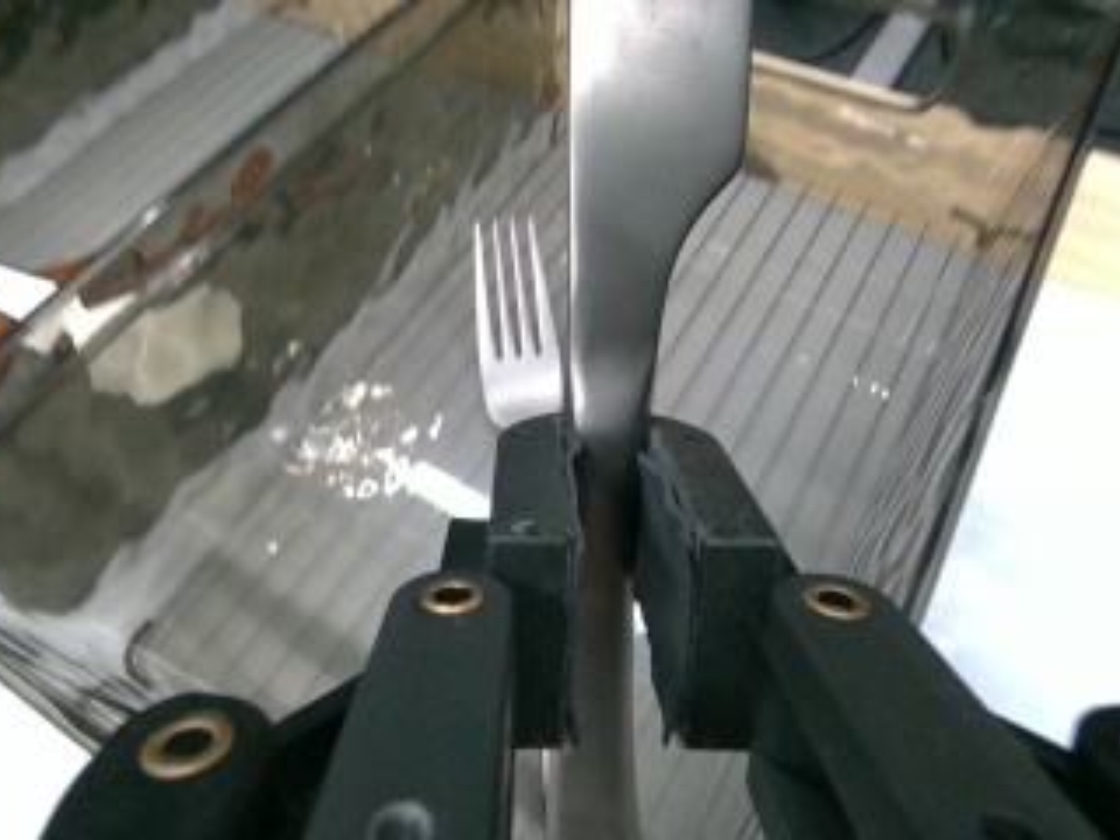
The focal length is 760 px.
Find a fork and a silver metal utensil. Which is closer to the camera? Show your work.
Fork: at (509, 334), depth ≈ 23.7 cm
Silver metal utensil: at (649, 176), depth ≈ 8.9 cm
Compare the depths: 8.9 < 23.7
Answer: silver metal utensil
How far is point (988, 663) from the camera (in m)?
0.179
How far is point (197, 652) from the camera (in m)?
0.195
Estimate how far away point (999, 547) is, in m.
0.193
